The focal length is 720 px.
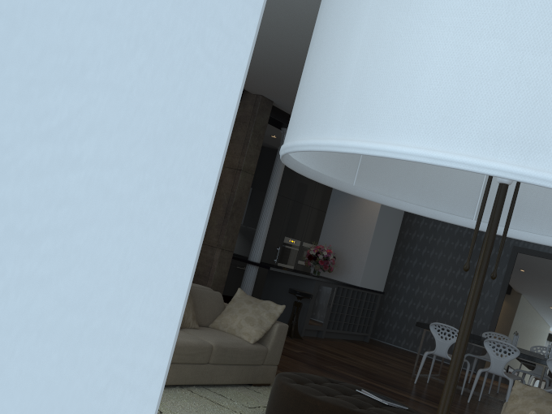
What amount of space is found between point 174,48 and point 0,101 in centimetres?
7

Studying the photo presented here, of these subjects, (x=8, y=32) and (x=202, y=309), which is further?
(x=202, y=309)

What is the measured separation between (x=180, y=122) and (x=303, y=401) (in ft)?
14.9

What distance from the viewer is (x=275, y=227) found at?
13.8m

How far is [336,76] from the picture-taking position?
3.18 feet

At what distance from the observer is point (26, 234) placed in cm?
21

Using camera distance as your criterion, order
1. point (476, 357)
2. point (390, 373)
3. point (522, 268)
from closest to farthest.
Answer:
1. point (390, 373)
2. point (476, 357)
3. point (522, 268)

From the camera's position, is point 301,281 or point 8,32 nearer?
point 8,32

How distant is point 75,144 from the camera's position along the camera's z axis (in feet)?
0.74

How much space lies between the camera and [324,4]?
108 cm

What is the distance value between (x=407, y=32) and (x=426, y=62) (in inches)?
2.0

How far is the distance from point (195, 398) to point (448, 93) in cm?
458

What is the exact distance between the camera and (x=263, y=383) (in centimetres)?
617

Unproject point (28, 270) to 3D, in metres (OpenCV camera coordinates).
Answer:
(-0.08, 0.02, 0.22)

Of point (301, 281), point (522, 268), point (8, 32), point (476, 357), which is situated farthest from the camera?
point (522, 268)

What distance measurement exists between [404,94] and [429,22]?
0.09 meters

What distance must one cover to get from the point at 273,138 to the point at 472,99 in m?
11.6

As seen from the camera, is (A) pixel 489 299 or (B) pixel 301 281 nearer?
(B) pixel 301 281

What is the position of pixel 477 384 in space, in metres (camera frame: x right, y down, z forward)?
(3.03, 2.67, 10.89)

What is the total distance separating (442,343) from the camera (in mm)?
9024

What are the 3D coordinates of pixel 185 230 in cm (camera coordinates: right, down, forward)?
(-3, 1, 27)

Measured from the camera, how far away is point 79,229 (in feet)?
0.76

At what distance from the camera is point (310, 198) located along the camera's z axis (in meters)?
14.6
